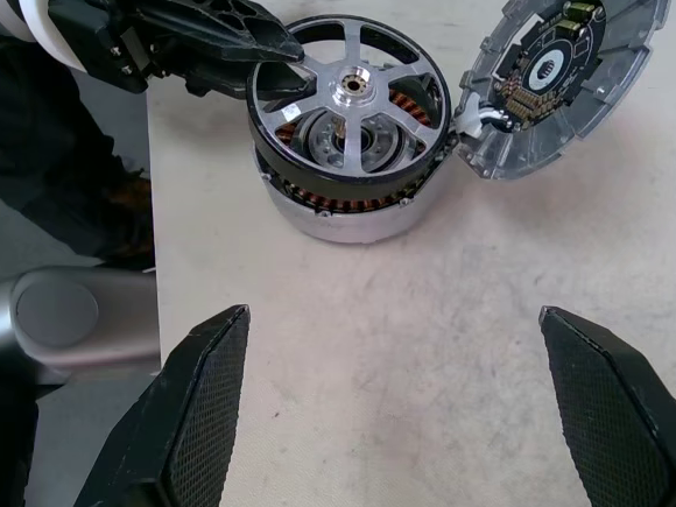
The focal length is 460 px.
### which one closer to camera, the spot at (290, 363) or the spot at (641, 176)?
the spot at (290, 363)

### which one closer to camera, the spot at (588, 456) or the motor housing at pixel (340, 212)?
the spot at (588, 456)

### which one closer to camera, the spot at (294, 112) or the spot at (217, 467)?
the spot at (217, 467)

### which one closer to camera, the spot at (233, 216) or the spot at (661, 309)?
the spot at (661, 309)

### Estimate, in the real 3D scene, the distance from the motor housing at pixel (340, 212) to the spot at (217, 467). In millimeters, please.
129 mm

### Compute the depth of the spoked rotor at pixel (351, 91) in camera coordinates. In millimeters, please.
184 mm

